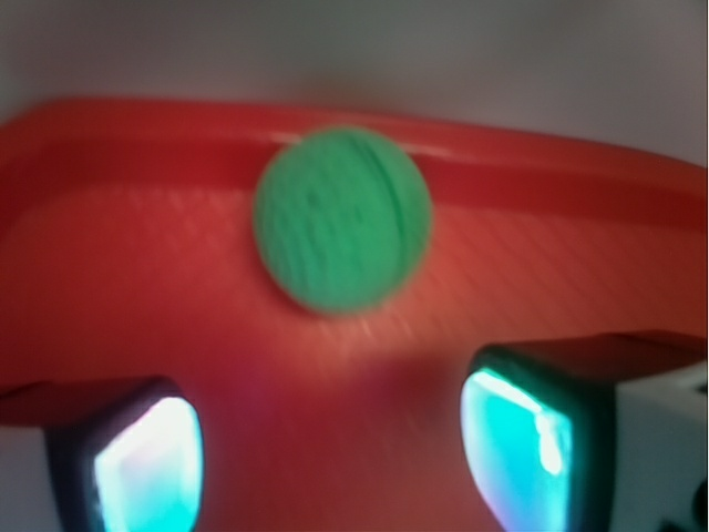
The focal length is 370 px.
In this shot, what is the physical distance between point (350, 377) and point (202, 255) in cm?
5.4

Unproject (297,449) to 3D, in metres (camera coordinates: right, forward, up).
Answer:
(-0.010, 0.096, -0.047)

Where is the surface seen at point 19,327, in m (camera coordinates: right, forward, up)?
(-0.086, 0.092, -0.015)

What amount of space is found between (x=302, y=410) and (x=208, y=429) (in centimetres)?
2.5

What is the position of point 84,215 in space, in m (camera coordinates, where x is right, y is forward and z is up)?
(-0.071, 0.100, 0.016)

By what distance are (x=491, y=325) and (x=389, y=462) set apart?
1.94 inches

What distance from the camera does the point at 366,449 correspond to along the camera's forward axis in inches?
3.85

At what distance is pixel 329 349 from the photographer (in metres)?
0.10

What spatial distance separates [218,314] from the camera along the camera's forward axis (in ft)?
0.33

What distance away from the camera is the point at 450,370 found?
0.10m

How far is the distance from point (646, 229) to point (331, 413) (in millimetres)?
129

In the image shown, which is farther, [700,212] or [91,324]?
[700,212]

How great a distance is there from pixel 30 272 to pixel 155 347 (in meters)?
0.04

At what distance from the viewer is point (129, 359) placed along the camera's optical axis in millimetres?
95

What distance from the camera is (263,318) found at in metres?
0.10

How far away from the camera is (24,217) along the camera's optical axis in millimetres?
97

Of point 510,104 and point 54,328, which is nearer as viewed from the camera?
point 54,328

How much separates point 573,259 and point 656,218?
0.04 metres

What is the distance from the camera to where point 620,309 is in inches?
4.59

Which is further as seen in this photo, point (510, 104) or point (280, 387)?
point (510, 104)

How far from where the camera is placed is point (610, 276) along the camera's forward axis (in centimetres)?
11.9
